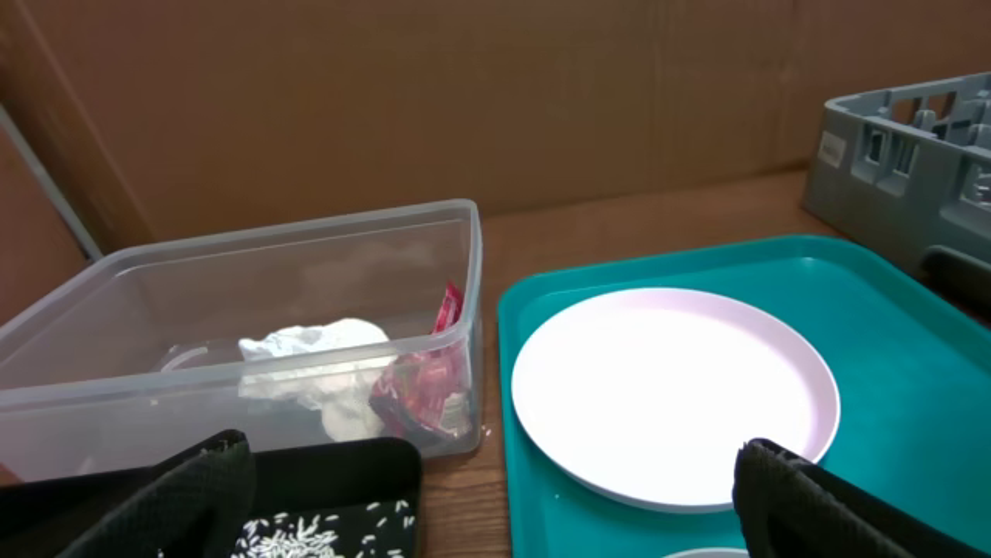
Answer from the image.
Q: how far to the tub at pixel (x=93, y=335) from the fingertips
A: 421 millimeters.
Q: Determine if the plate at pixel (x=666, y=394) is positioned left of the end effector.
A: No.
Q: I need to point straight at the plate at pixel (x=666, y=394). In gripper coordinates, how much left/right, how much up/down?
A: 107 millimeters to the right, then 131 millimeters down.
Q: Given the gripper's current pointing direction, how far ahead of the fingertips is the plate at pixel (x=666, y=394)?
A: 182 millimeters.
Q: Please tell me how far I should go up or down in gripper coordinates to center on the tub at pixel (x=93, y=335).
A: 134 millimeters down.
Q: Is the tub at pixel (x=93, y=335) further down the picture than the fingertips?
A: No.
